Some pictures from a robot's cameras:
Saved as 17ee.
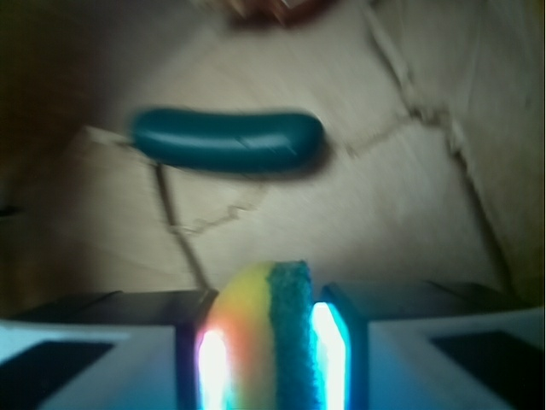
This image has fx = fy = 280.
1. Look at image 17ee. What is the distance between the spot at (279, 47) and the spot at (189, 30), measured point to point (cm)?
It comes to 4.1 cm.
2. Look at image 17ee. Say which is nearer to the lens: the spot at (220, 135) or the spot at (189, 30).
The spot at (220, 135) is the nearer one.
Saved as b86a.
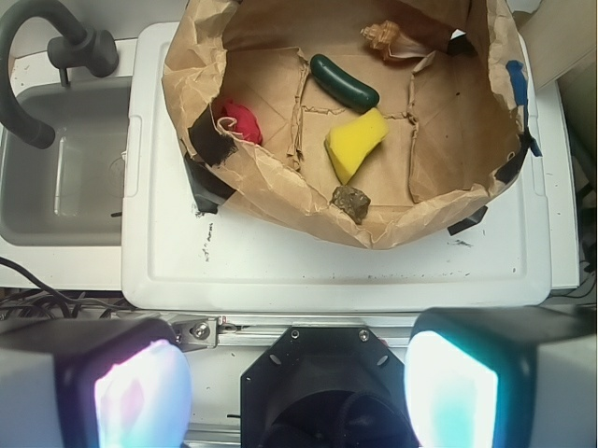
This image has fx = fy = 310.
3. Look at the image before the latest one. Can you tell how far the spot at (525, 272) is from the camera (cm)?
It's 8.5 cm away.
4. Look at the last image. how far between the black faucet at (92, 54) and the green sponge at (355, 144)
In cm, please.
It's about 28.1 cm.
